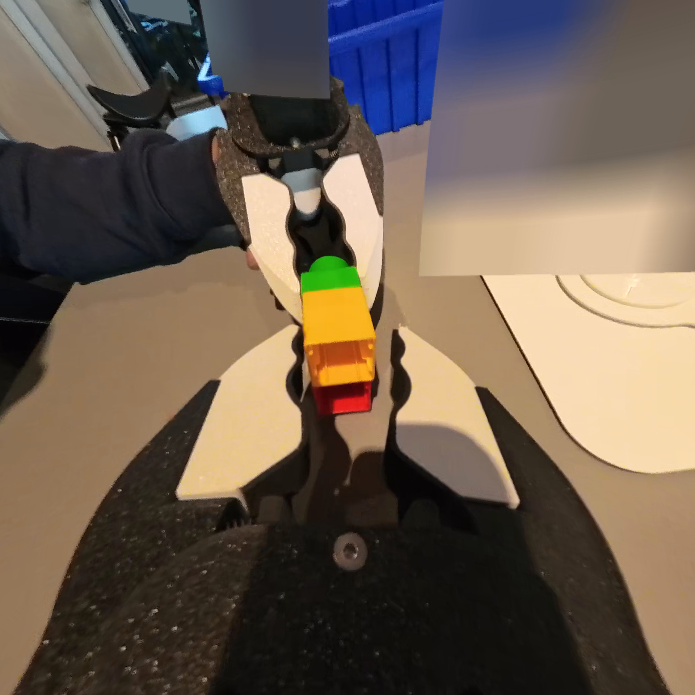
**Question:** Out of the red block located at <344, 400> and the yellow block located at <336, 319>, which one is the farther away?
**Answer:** The more distant is the red block.

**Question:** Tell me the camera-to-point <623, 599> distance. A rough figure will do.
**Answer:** That's 5 centimeters.

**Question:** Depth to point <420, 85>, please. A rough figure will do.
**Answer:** Roughly 34 centimeters from the viewpoint.

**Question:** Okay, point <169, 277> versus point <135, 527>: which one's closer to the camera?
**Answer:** I'd say point <135, 527>.

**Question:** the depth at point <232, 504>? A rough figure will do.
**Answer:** I'd estimate 6 centimeters.

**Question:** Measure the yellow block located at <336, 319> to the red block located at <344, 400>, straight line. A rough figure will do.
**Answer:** Close to 6 centimeters.

